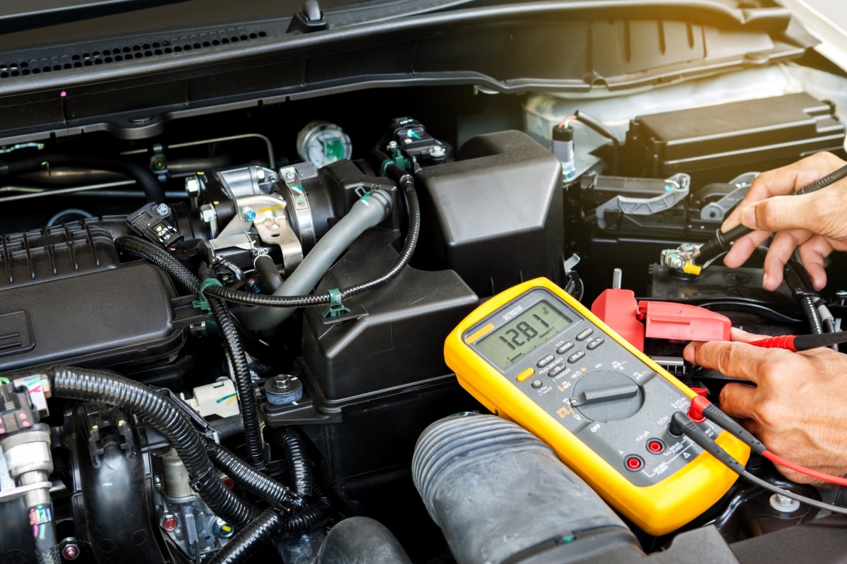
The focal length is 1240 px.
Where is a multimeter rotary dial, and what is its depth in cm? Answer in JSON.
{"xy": [607, 397], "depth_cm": 76.4}
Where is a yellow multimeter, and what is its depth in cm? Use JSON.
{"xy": [591, 402], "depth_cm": 76.4}
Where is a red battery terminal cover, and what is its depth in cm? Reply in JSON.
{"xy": [657, 318], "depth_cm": 83.2}
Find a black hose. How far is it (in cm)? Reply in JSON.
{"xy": [349, 291], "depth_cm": 80.0}
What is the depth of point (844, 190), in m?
0.89
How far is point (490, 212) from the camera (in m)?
0.88
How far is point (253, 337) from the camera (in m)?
0.88
